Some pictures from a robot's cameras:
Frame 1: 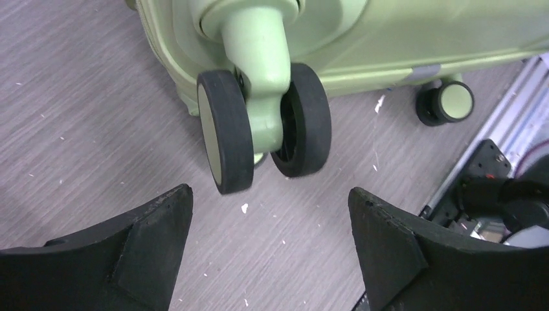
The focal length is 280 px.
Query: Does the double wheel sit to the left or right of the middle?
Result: right
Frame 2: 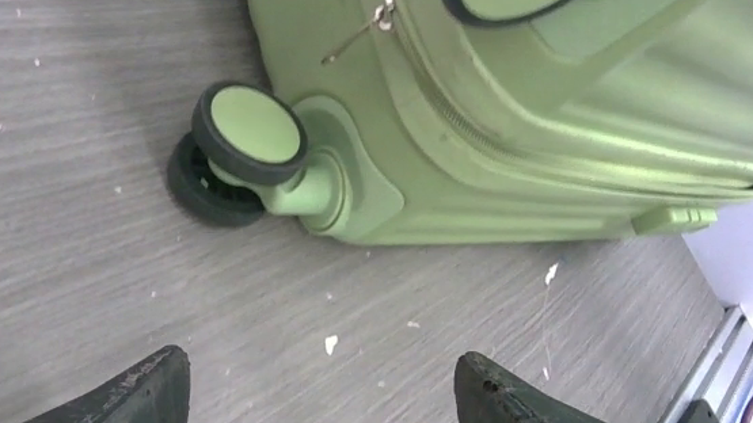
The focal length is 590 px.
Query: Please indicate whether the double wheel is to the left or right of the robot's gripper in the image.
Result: left
